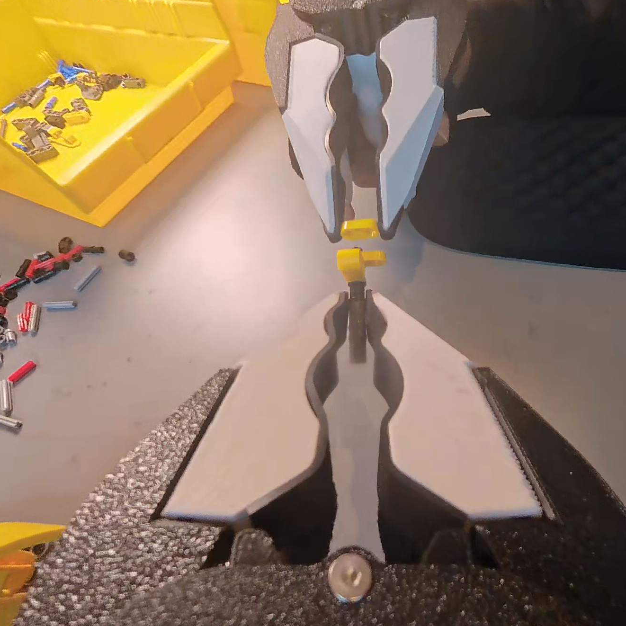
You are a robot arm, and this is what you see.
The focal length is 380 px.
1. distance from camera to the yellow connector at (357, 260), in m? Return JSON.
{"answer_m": 0.136}
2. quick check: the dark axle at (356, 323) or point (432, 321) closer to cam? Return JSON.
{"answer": "dark axle at (356, 323)"}
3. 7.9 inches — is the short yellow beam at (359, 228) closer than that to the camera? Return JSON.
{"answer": true}
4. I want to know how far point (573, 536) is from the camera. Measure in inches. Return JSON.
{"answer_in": 2.1}
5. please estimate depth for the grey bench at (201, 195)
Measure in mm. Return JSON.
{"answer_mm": 342}
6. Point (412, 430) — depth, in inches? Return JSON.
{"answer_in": 3.0}
